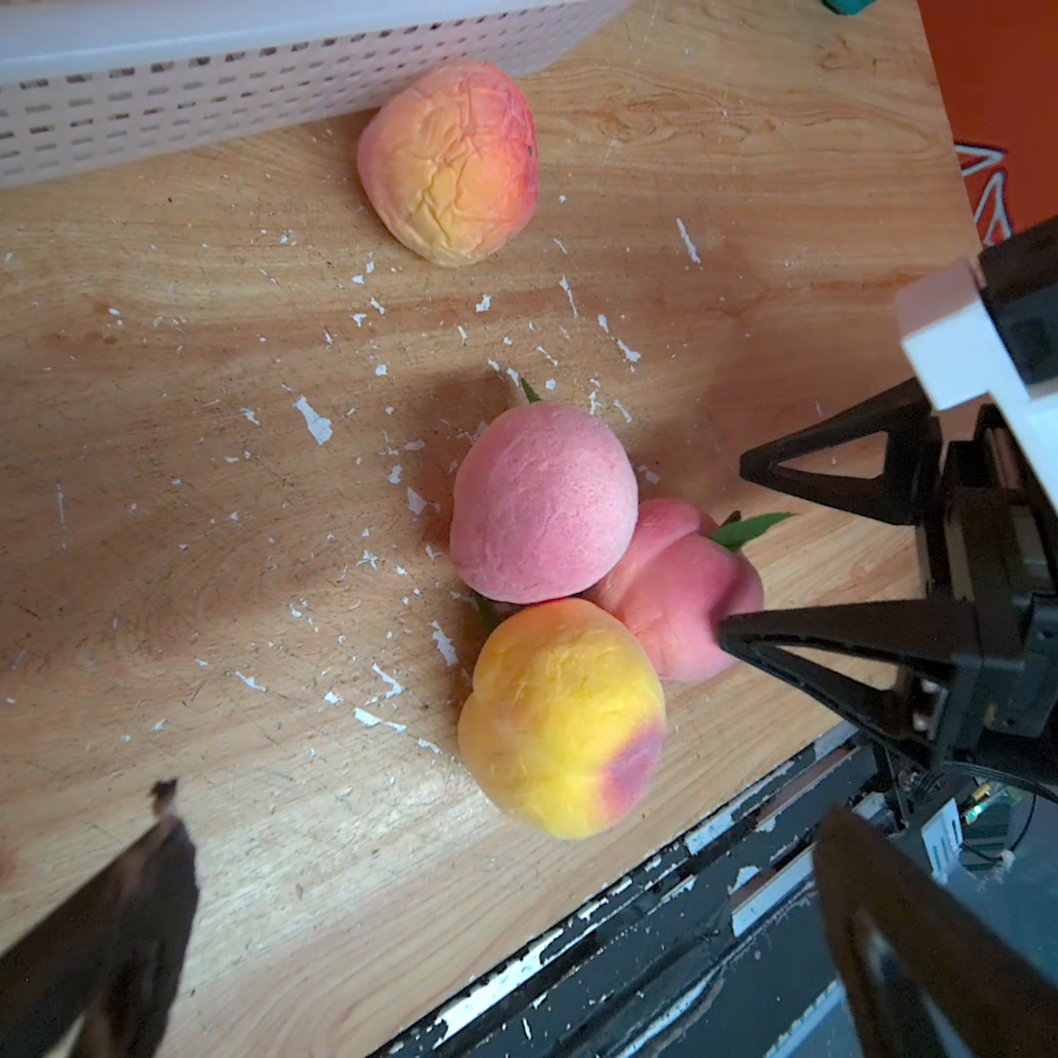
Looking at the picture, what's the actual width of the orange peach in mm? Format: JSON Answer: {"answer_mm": 71}
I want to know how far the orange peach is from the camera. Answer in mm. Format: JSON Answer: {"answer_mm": 220}
